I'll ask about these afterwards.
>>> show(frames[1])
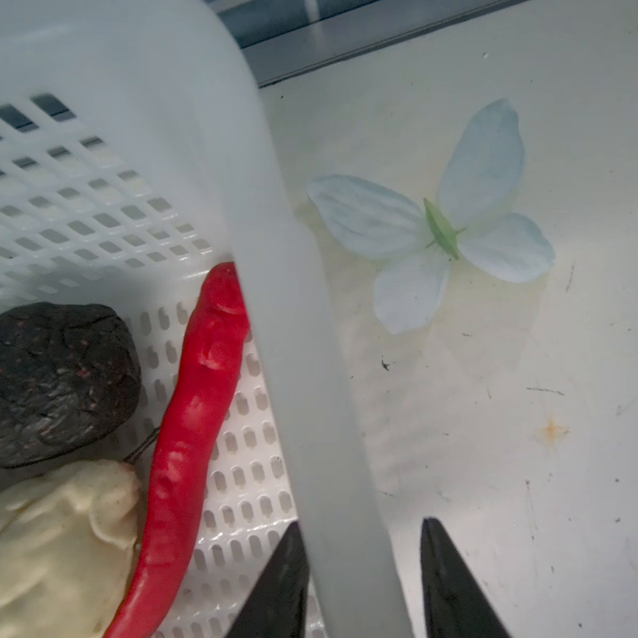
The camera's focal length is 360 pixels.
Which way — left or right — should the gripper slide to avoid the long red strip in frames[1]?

right

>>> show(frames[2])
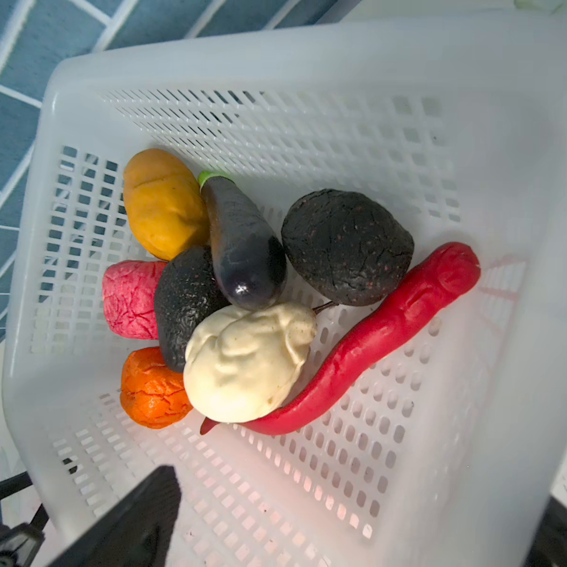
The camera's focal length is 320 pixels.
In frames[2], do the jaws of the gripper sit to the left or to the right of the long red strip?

left

